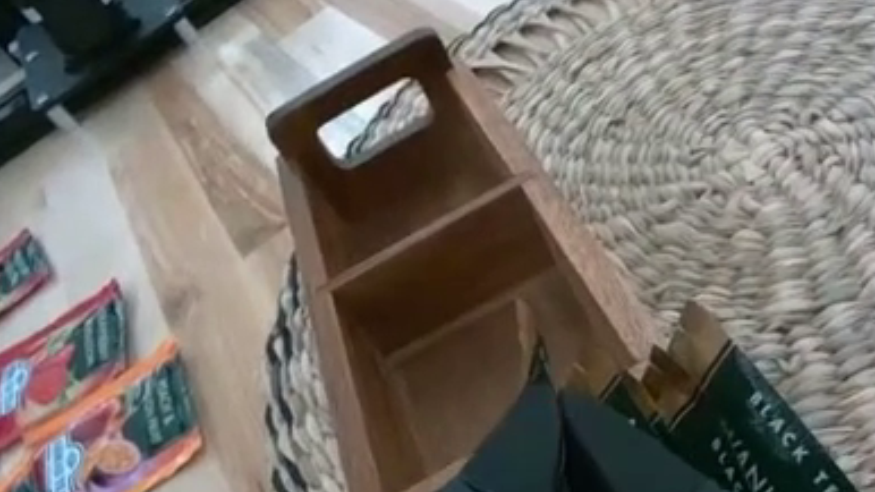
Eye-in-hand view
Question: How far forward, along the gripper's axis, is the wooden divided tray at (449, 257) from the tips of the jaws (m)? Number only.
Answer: 0.112

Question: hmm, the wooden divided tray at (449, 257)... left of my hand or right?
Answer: left

